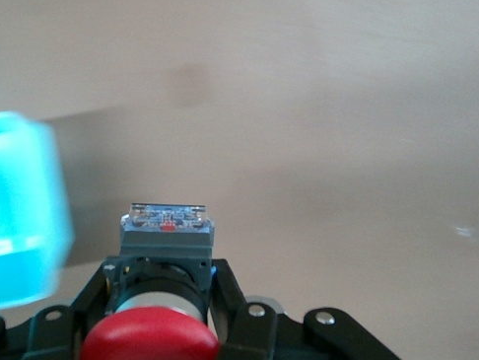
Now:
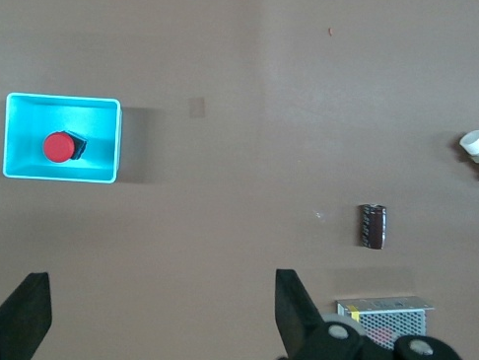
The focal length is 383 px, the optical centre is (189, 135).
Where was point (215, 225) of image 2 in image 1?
[276, 300]
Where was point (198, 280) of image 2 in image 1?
out of view
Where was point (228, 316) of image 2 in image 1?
out of view
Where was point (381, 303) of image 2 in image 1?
out of view
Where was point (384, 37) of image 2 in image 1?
out of view
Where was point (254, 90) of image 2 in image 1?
[292, 24]
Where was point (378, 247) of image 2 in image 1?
out of view
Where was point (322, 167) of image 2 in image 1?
[453, 141]
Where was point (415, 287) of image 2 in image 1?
out of view
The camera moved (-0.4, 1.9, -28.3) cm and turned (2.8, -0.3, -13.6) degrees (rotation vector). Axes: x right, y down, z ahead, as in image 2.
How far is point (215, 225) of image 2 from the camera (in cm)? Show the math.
Match in image 1: (276, 300)
Lens distortion: small
With the camera's turn undone = (276, 300) rotated by (-2.8, 0.3, 13.6) degrees = (236, 339)
Shift in y = 339 − 225 = 114 px
Pixels from centre = 339 − 135 = 204 px
Depth = (focal length × move down − pixels from centre × move ahead) ÷ shift = (383 × 1.9 − 204 × (-28.3)) ÷ 114 = (727.7 − (-5773.2)) ÷ 114 = 6500.9 ÷ 114 = 57.0 cm
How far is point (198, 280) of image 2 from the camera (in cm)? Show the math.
Match in image 1: out of view, so can't triangulate
Depth ≈ 56.9 cm
